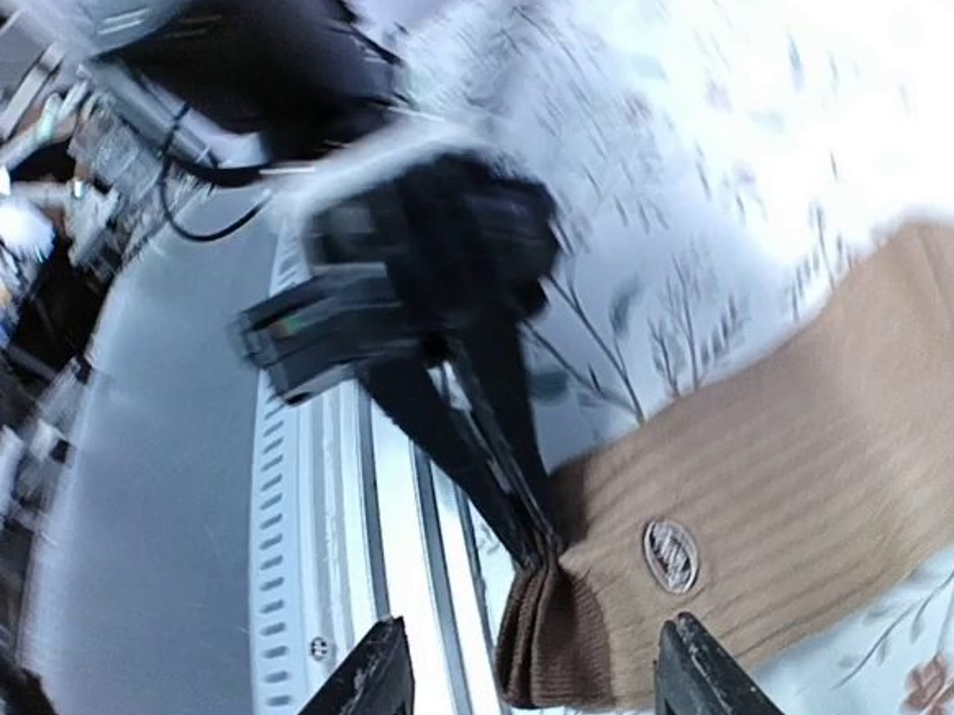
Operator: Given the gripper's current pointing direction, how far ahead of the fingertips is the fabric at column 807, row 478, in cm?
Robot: 5.4
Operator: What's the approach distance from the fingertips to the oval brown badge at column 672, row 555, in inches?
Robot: 2.0
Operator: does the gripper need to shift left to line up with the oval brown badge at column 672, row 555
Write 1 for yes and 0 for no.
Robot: 0
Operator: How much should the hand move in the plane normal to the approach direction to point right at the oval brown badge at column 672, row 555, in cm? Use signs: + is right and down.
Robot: (4.2, 3.1)
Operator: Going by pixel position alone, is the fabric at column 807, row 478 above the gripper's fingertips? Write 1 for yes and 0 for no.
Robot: 1
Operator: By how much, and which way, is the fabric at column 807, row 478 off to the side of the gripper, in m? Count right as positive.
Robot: 0.080
